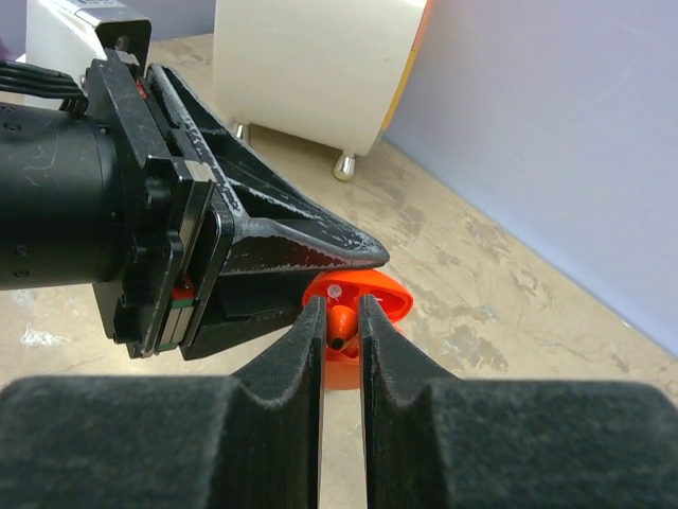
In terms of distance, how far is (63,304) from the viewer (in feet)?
0.998

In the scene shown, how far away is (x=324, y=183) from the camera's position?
481 millimetres

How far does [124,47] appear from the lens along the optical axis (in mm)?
183

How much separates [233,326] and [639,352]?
0.493 meters

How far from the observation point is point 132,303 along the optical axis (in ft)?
0.430

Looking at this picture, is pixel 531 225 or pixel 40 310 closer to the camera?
pixel 40 310

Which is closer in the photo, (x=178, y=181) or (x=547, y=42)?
(x=178, y=181)

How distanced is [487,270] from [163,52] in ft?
1.668

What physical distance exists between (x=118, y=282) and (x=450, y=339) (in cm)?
32.1

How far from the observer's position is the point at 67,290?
31.2 cm

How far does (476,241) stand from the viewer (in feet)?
1.647

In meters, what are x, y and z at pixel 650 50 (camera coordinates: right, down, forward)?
(0.288, -0.198, 0.388)

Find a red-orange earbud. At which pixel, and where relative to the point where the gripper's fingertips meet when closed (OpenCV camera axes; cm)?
(339, 325), offset (-0.1, 0.8, 0.3)

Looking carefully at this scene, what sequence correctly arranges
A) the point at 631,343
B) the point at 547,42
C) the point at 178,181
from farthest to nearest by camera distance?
the point at 631,343 > the point at 547,42 > the point at 178,181

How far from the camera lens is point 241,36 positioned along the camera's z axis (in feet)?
1.152

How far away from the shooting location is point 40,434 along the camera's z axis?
3.2 cm

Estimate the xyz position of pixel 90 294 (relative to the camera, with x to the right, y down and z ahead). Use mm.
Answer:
(-196, 26, 316)

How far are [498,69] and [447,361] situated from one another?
33.7 cm
